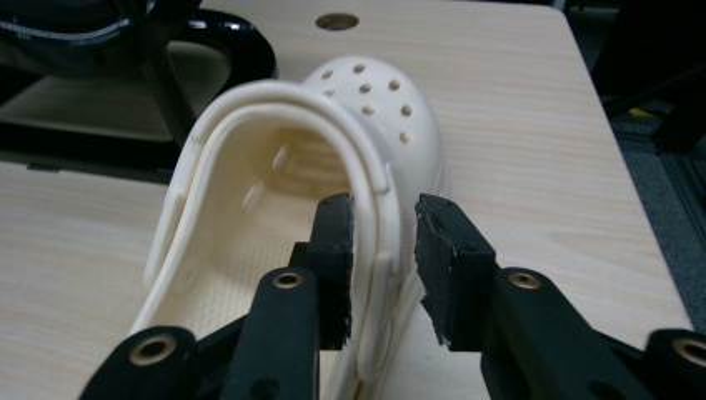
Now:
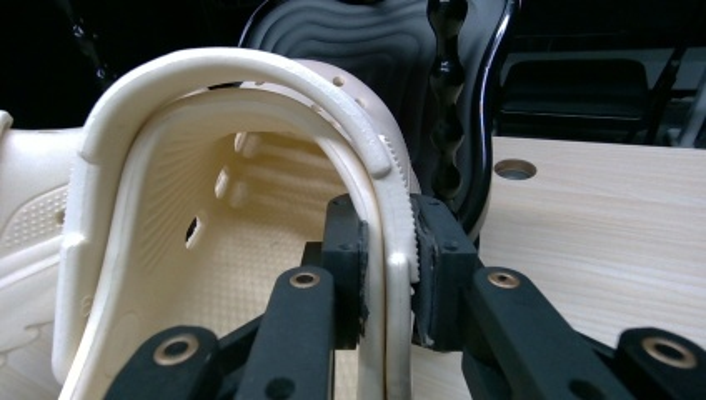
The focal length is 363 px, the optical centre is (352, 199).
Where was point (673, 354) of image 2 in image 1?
on the gripper
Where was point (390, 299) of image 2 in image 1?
moved
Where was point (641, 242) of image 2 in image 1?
[435, 79]
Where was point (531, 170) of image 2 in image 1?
[354, 22]
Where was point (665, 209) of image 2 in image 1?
[466, 51]
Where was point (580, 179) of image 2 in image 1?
[398, 28]
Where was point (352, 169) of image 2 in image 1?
moved
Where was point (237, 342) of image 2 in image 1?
on the gripper
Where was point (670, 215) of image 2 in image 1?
[468, 57]
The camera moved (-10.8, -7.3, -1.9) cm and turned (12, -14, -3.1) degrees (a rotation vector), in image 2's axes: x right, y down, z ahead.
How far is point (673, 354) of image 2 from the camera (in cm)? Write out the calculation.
In image 1: it moves with the camera, so can't triangulate
Depth ≈ 5.7 cm
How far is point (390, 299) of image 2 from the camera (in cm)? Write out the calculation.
In image 1: it moved, so can't triangulate
Depth ≈ 8.4 cm
